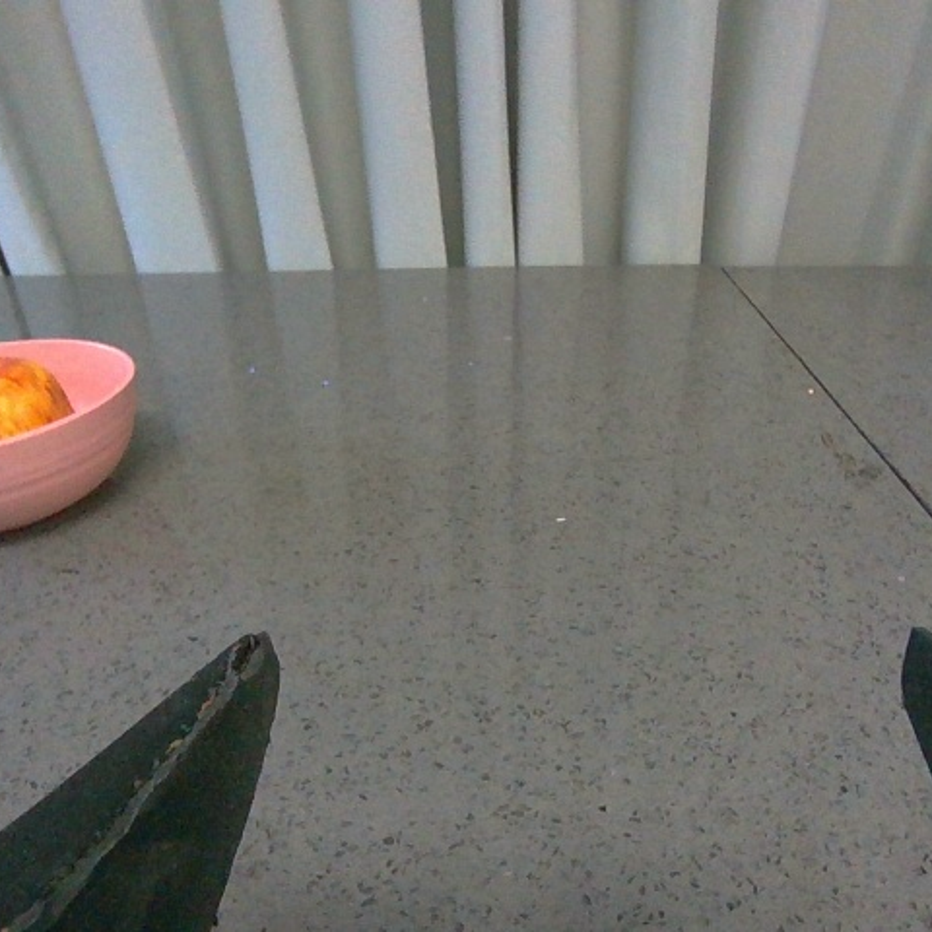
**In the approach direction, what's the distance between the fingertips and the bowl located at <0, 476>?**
0.184m

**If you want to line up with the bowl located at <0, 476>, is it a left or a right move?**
Left

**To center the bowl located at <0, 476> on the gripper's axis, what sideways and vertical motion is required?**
0.206m left, then 0.082m down

